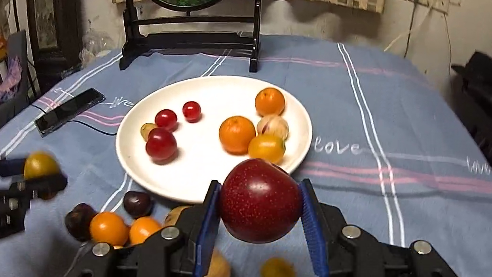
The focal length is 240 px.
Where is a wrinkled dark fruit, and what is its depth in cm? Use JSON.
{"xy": [136, 203], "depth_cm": 21.2}
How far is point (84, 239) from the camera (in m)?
0.180
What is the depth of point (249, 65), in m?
0.554
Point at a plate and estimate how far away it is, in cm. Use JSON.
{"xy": [202, 160], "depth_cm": 28.9}
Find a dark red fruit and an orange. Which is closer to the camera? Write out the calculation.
Dark red fruit: at (261, 201), depth ≈ 9.8 cm
Orange: at (237, 131), depth ≈ 28.3 cm
Comparison: 9.8 < 28.3
Closer: dark red fruit
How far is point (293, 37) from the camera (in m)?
0.699
